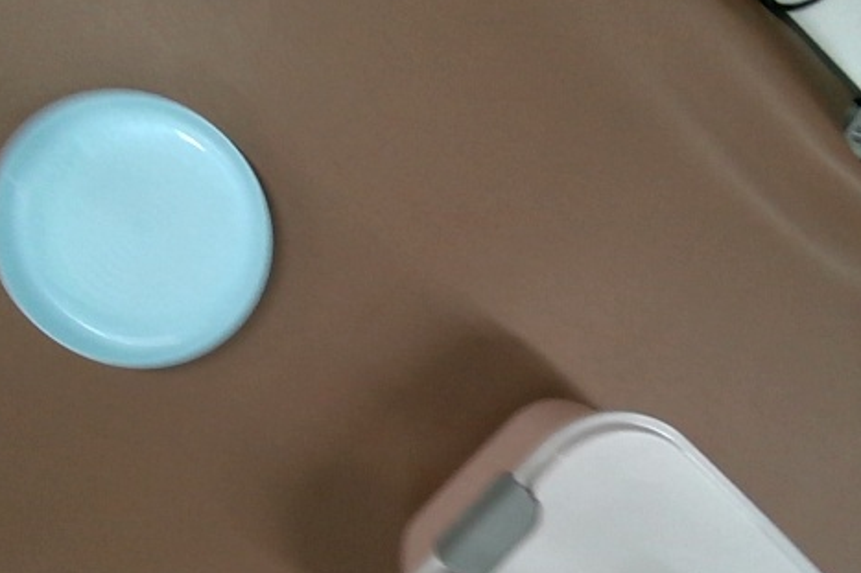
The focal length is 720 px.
From this photo, how wide is the light blue plate? No need to be exact.
Answer:
around 19 centimeters
